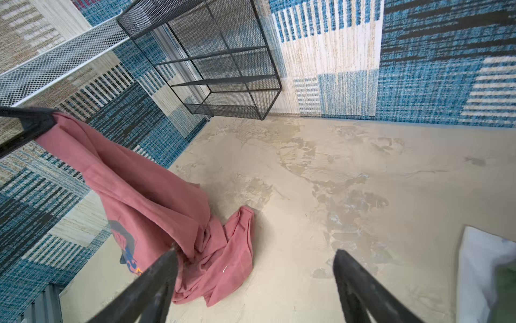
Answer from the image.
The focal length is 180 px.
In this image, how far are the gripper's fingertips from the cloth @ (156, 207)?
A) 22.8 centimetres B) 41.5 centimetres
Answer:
A)
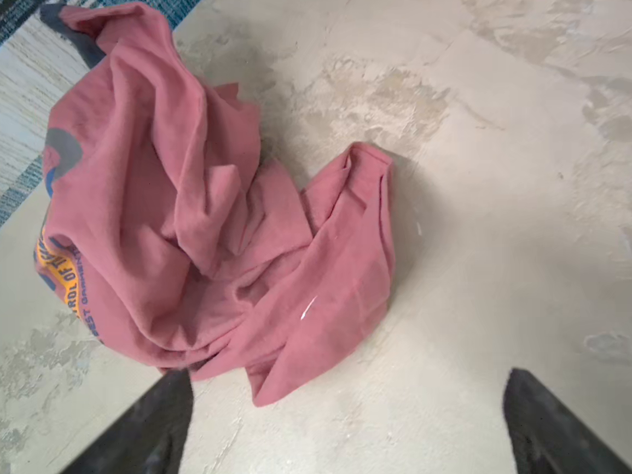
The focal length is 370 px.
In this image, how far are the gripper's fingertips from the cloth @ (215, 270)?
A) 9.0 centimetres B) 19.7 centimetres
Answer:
B)
